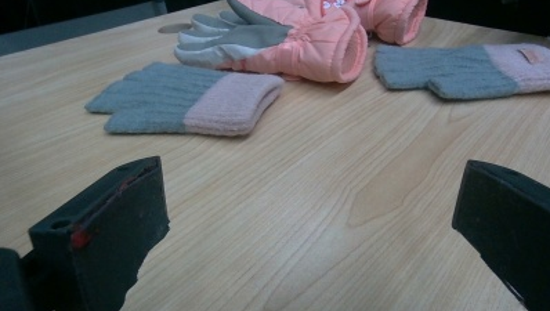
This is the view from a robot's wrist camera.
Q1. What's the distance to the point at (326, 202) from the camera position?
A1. Roughly 16.7 centimetres

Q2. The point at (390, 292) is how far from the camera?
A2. Roughly 12.5 centimetres

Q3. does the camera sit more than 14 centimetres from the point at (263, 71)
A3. Yes

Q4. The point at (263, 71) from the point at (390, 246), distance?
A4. Roughly 20.2 centimetres

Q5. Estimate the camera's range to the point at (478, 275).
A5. Roughly 12.8 centimetres

